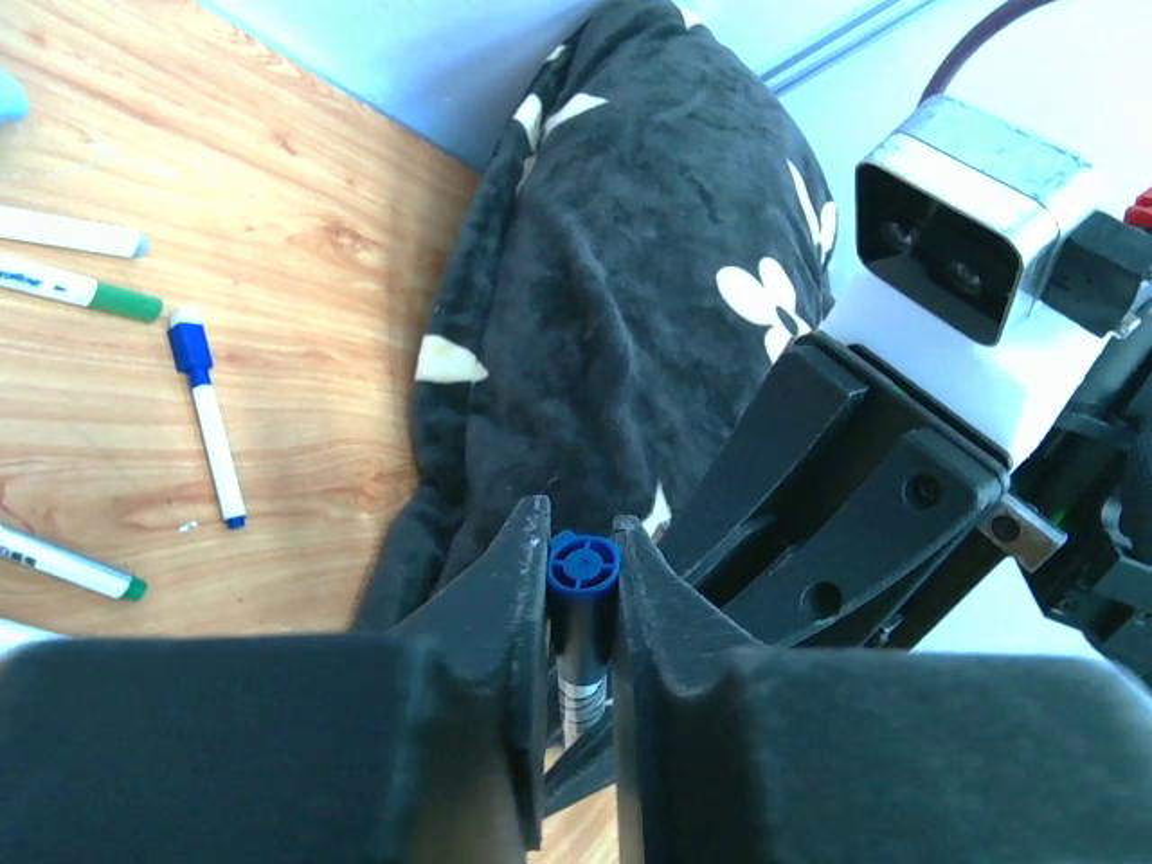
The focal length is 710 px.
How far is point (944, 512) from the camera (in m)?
0.15
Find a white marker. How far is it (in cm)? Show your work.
Location: (186, 324)
Opposite edges: (181, 309), (230, 527)
Size in the image = √((230 − 181)² + (527 − 309)²) = 223 px
True size ≈ 11.1 cm
Depth = focal length × true size / size in the image = 710 × 11.1 / 223 = 35.3 cm
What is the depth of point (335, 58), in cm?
55.5
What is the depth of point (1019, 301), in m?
0.14
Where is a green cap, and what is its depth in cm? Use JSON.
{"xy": [114, 297], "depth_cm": 31.3}
